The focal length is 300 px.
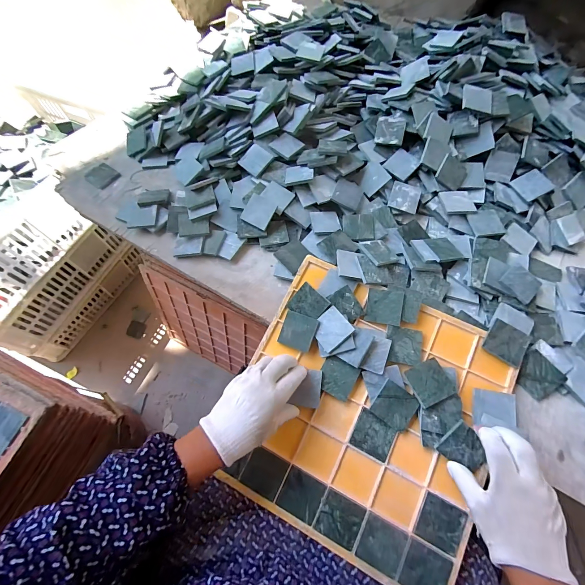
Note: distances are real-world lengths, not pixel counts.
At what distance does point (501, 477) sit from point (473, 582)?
173 millimetres

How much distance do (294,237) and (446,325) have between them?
0.891ft

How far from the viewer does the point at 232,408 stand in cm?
33.6

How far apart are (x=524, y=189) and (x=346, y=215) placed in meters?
0.308

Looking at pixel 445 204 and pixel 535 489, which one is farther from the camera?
pixel 445 204

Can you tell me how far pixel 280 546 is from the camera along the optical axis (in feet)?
1.188

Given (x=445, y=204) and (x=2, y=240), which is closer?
(x=445, y=204)

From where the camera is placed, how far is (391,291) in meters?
0.431

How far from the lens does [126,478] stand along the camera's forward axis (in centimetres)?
28.4

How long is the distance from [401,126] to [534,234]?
0.289m

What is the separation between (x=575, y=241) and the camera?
49.2 centimetres

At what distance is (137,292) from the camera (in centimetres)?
95.5

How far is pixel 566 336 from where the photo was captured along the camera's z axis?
16.70 inches

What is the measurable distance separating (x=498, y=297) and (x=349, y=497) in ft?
1.150

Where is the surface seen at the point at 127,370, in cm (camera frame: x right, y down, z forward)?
(-48.3, 22.8, 87.1)

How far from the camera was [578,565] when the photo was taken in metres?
0.669

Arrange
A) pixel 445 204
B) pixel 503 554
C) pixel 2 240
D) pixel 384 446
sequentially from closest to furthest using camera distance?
pixel 503 554
pixel 384 446
pixel 445 204
pixel 2 240

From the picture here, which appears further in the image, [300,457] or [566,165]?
[566,165]

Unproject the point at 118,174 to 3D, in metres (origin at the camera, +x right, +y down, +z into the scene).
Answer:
(-0.329, -0.224, 0.562)

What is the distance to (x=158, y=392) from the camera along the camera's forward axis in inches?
34.03

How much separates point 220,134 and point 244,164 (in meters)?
0.093

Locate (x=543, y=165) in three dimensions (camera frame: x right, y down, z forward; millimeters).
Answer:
(433, -220, 513)

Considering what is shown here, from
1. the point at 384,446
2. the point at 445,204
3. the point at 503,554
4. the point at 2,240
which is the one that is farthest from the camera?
the point at 2,240
